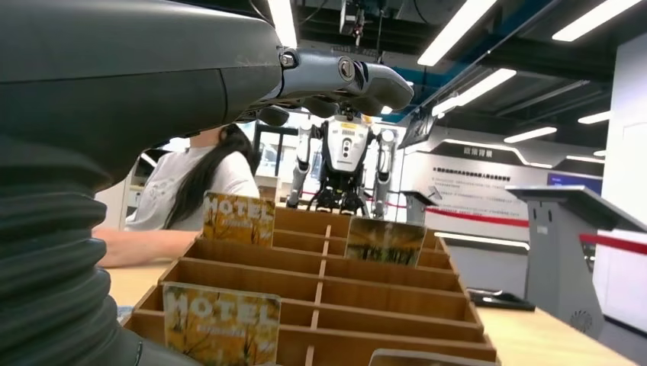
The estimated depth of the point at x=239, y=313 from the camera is 154 millimeters.
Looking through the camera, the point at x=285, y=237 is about 272 millimeters away.
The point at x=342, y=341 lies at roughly 177 millimeters from the camera.
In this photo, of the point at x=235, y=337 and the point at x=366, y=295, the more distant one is the point at x=366, y=295.
